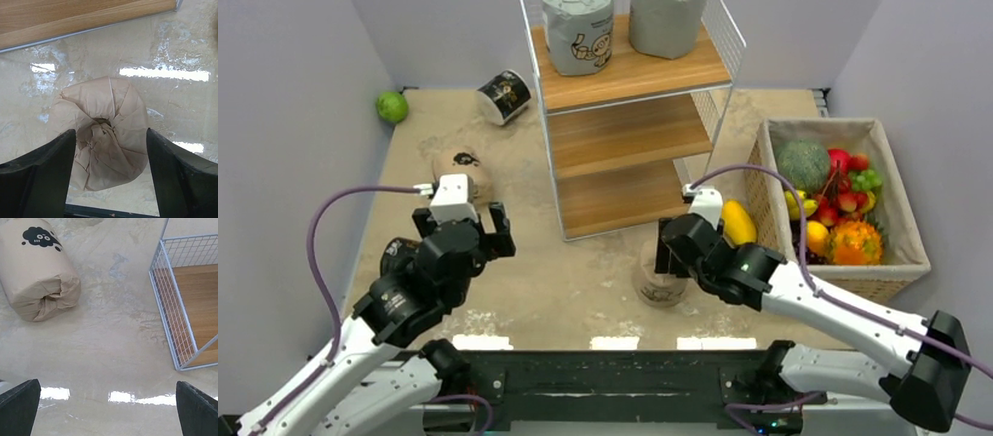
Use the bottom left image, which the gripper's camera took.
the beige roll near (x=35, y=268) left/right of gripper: left
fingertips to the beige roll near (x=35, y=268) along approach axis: 20.9cm
